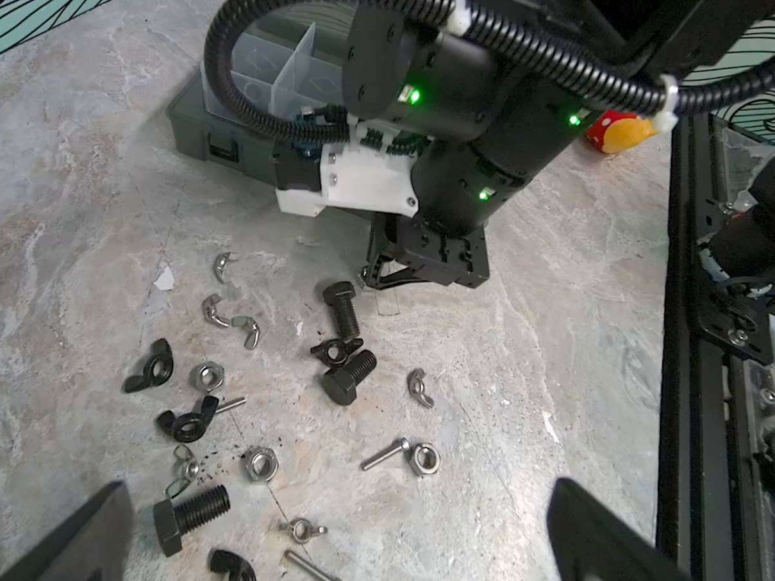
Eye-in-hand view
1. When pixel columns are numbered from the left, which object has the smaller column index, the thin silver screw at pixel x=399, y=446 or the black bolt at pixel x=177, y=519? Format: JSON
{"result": "the black bolt"}
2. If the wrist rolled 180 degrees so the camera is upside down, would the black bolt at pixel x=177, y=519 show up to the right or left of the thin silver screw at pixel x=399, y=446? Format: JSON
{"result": "right"}
